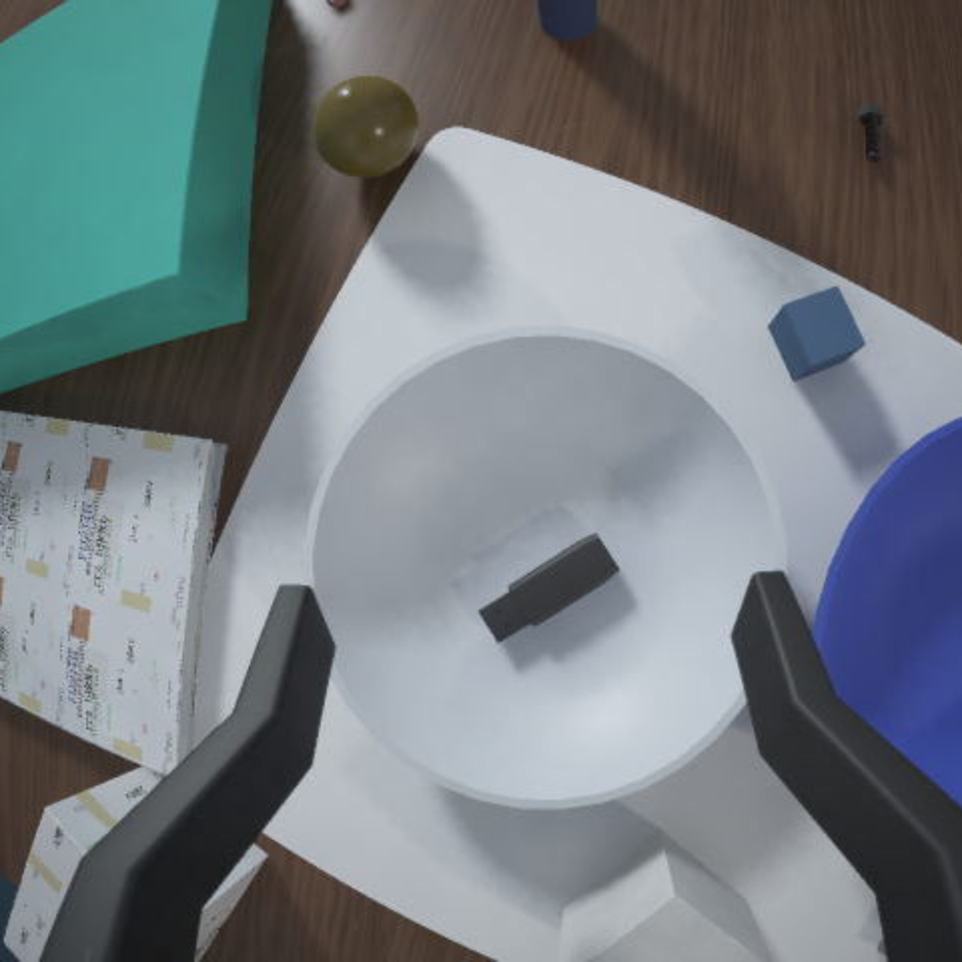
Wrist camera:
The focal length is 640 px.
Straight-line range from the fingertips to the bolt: two hundred thirty millimetres.
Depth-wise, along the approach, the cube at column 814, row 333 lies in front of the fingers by ninety-seven millimetres.
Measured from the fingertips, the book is two hundred eight millimetres away.
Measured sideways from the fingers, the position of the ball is fifty-four millimetres to the left.
